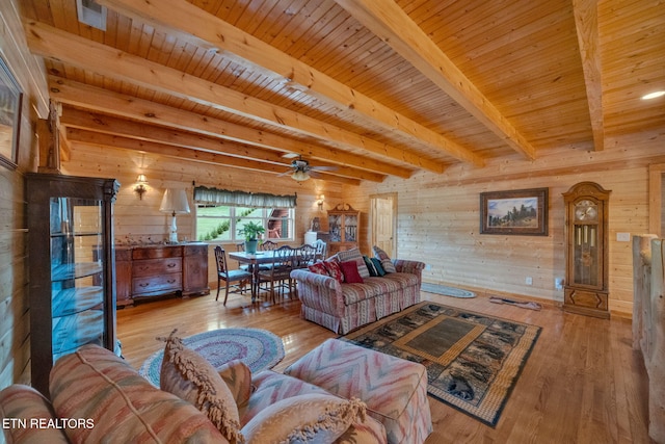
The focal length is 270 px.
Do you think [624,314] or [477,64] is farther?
[624,314]

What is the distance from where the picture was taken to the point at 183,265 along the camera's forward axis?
459 cm

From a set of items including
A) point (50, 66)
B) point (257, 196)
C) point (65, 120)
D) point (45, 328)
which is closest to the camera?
point (45, 328)

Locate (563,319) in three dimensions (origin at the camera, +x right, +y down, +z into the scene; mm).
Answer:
(3106, 1312, 3670)

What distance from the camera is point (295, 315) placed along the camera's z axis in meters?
3.77

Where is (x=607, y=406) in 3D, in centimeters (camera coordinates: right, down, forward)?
(198, 133, 197)

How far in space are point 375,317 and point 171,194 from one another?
3.75 m

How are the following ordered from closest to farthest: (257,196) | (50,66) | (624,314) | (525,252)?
(50,66)
(624,314)
(525,252)
(257,196)

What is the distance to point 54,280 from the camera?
158 centimetres

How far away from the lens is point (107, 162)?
438 cm

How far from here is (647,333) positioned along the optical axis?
2.22m

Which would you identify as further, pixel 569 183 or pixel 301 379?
pixel 569 183

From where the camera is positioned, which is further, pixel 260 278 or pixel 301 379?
pixel 260 278

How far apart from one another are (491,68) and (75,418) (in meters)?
3.07

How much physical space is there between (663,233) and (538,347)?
2.64 m

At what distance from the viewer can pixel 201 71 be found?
7.68 feet

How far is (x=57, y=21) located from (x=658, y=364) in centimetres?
441

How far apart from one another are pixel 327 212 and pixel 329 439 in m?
6.41

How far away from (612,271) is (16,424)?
5.72 m

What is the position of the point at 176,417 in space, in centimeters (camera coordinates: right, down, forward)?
(-35, 44, 61)

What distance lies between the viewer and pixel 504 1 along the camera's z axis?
5.40 ft

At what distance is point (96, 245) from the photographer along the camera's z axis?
1849 mm

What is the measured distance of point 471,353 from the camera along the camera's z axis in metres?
2.73
